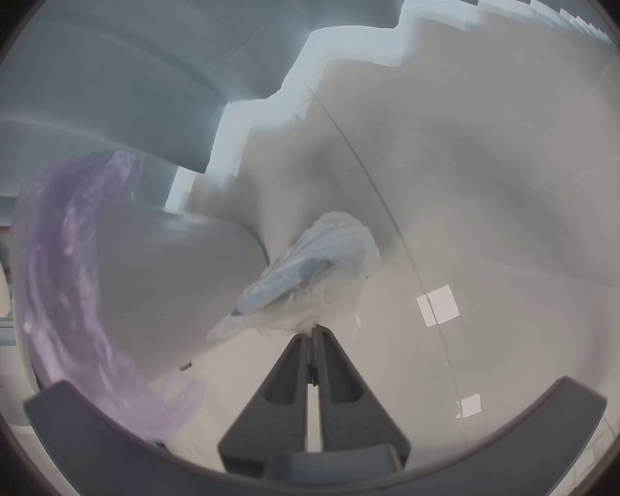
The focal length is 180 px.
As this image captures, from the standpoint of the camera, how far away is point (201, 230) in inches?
6.91

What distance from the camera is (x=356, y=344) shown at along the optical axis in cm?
20.5

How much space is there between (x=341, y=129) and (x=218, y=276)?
0.23 m

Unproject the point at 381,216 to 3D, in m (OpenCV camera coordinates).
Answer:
(0.078, -0.034, 0.190)

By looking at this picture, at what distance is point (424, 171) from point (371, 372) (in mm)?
247

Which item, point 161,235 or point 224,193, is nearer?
point 161,235

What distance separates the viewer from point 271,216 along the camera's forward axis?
0.26 metres

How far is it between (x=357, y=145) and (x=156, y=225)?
8.93 inches

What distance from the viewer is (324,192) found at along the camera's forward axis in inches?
8.60

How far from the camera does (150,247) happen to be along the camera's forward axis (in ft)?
0.36

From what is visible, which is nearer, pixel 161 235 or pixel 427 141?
pixel 161 235

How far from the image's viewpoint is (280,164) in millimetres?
248

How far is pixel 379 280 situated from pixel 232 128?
367mm

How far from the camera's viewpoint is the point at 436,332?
6.43 inches

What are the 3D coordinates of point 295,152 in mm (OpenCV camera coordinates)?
(-21, -133, 236)

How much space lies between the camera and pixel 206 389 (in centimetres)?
37.4

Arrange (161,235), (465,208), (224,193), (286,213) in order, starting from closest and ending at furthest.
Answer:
(161,235), (465,208), (286,213), (224,193)

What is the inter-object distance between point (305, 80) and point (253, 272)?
1.002 feet

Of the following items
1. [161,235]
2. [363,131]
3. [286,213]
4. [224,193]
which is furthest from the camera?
[224,193]

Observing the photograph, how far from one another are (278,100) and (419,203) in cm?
27.4

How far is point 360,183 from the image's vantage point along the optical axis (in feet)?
0.65

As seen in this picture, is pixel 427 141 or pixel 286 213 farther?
pixel 286 213

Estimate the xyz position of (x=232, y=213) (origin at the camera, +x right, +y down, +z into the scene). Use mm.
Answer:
(-133, -58, 293)
